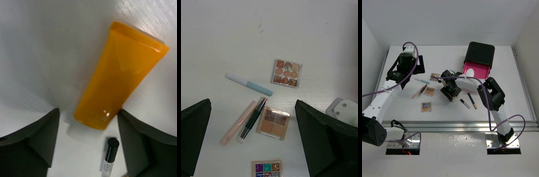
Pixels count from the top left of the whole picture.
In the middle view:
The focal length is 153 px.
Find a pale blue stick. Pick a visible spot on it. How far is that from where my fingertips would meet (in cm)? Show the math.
Where the fingertips would meet: pixel (252, 102), depth ≈ 14.9 cm
Pale blue stick: pixel (249, 84), depth ≈ 38.4 cm
Forward = object depth − fingertip depth = 38.4 − 14.9 = 23.5 cm
Right of the fingertips ≈ -2.0 cm
Down from the fingertips ≈ -1.5 cm
Total distance = √(forward² + right² + down²) = √(23.5² + (-2.0)² + (-1.5)²) = 23.6 cm
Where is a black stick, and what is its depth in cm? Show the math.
Pixel: (251, 120)
Edge pixels: (239, 141), (265, 98)
Apparent size = √((265 − 239)² + (141 − 98)²) = 50 px
Actual size ≈ 11.9 cm
Distance from the camera = focal length × actual size / apparent size = 153 × 11.9 / 50 = 36.4 cm
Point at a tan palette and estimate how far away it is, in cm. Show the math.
Pixel: (274, 123)
Edge pixels: (261, 119), (286, 127)
Apparent size = √((286 − 261)² + (127 − 119)²) = 26 px
Actual size ≈ 6.7 cm
Distance from the camera = focal length × actual size / apparent size = 153 × 6.7 / 26 = 39.4 cm
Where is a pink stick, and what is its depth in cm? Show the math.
Pixel: (238, 123)
Edge pixels: (221, 144), (256, 102)
Apparent size = √((256 − 221)² + (144 − 102)²) = 55 px
Actual size ≈ 13.2 cm
Distance from the camera = focal length × actual size / apparent size = 153 × 13.2 / 55 = 36.7 cm
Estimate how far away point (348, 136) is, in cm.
6.1
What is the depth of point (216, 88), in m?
0.385
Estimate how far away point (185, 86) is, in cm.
38.2
